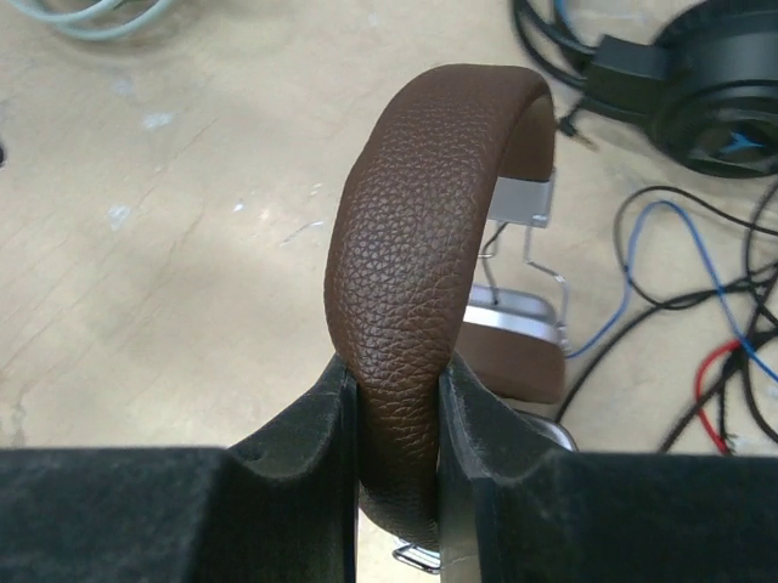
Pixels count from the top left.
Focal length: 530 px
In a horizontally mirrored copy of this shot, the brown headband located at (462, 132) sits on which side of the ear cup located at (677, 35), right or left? right
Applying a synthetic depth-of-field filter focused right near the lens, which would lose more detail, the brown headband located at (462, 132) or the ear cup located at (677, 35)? the ear cup
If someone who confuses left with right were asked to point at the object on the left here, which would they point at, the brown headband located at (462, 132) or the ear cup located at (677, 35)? the ear cup
